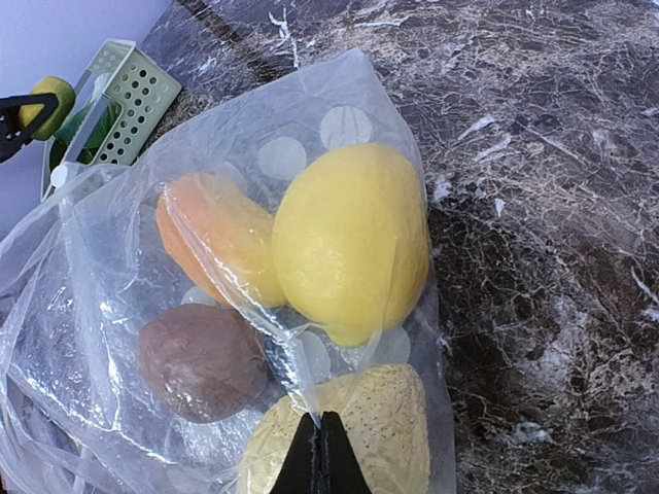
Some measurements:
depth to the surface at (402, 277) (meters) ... 0.122
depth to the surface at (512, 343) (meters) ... 0.130
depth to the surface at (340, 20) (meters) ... 0.254
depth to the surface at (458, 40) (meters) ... 0.187
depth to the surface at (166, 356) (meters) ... 0.139
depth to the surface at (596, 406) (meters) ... 0.102
